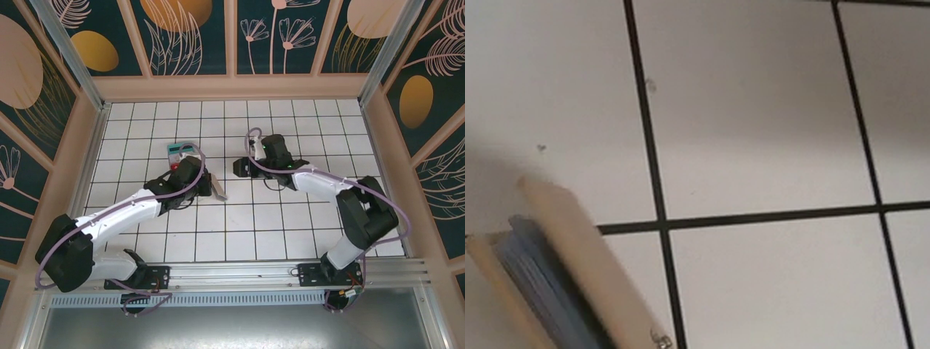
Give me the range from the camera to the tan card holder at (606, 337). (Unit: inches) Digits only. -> 5.4
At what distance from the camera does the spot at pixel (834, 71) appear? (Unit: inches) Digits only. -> 11.0
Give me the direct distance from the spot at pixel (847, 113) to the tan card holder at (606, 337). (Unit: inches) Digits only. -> 6.9
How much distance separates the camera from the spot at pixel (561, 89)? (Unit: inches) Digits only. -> 8.9
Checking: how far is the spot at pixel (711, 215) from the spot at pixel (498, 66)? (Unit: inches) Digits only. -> 3.7
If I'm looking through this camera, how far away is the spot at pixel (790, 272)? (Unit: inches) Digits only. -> 9.4
